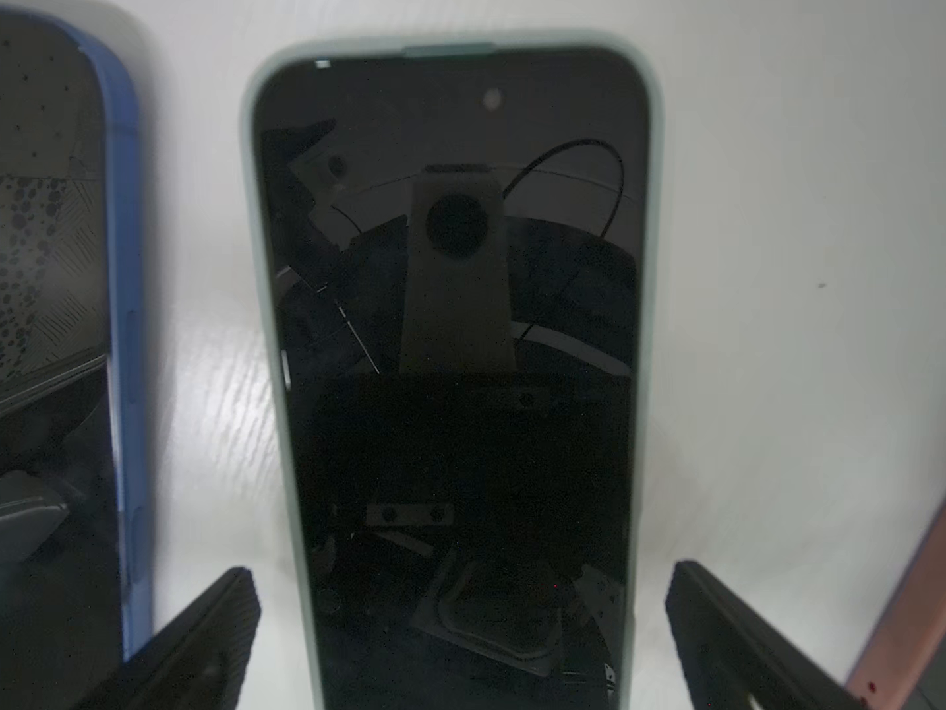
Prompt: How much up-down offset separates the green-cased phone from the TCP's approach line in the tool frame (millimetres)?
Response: up: 44

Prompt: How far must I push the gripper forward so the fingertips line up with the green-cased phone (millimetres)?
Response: 15

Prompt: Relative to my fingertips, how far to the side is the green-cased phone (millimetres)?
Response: left: 3

